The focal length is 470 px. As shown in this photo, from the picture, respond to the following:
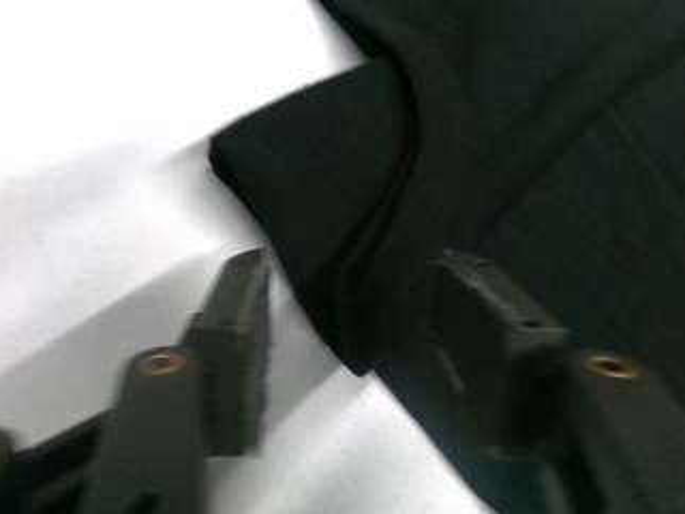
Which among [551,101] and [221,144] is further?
[551,101]

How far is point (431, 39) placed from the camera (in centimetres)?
18.9

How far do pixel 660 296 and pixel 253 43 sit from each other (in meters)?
0.187

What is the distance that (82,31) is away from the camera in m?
0.137

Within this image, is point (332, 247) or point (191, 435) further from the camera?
point (332, 247)

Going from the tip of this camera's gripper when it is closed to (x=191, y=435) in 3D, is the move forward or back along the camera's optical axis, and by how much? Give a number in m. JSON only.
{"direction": "back", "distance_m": 0.061}

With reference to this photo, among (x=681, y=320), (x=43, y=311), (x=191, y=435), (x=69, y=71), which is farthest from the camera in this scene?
(x=681, y=320)

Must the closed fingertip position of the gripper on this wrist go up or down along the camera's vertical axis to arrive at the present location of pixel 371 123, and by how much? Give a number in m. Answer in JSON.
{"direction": "up", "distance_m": 0.050}

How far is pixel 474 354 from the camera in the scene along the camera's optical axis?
0.269ft

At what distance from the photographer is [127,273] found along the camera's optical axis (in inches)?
4.61

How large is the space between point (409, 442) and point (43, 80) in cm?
14.5

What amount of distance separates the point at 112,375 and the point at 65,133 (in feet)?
0.224

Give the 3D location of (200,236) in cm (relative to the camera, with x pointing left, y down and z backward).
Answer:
(4.0, -0.6, -12.8)

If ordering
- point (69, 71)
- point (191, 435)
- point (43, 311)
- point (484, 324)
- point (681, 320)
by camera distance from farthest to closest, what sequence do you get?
point (681, 320) → point (69, 71) → point (43, 311) → point (484, 324) → point (191, 435)

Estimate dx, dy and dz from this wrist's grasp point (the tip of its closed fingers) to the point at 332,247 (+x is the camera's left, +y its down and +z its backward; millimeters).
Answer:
(5, -10, -7)

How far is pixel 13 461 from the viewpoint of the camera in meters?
0.052

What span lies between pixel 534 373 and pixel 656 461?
21mm

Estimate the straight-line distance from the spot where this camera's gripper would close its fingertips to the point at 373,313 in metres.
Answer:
0.010

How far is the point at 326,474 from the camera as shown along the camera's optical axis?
118 millimetres

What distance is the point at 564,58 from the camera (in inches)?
8.78

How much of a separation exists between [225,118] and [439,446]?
4.62 inches

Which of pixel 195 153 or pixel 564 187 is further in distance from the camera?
pixel 564 187

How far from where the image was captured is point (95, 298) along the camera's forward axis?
0.367 ft

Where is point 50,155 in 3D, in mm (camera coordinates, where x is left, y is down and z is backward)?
(79, -27, -120)

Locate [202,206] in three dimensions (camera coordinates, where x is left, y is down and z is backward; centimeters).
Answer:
(4.0, -1.4, -13.2)

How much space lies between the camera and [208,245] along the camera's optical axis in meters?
0.128
